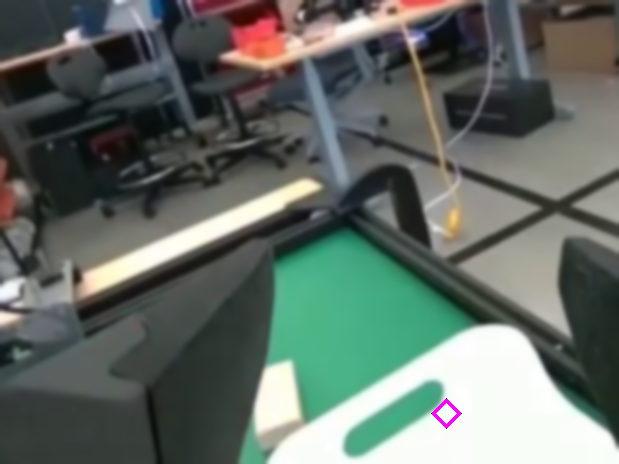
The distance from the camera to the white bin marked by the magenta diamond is 11.4 inches.
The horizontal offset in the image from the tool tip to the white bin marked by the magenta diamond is 1.3 inches to the right.
